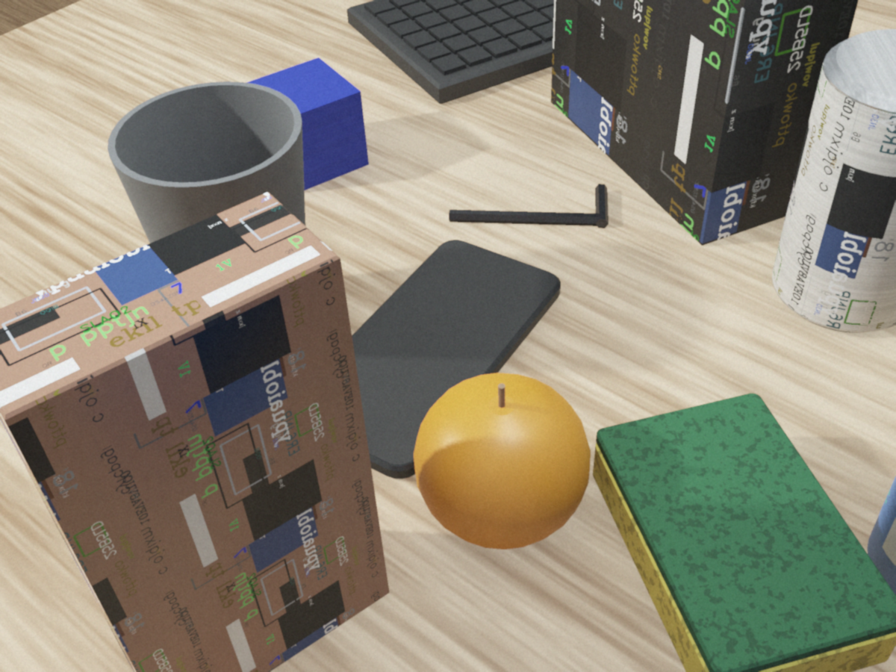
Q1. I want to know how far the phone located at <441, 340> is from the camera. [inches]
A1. 18.1 inches

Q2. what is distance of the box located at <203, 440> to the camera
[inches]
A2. 10.5 inches

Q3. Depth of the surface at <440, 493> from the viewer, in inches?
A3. 14.1 inches

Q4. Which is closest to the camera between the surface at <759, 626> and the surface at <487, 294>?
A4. the surface at <759, 626>

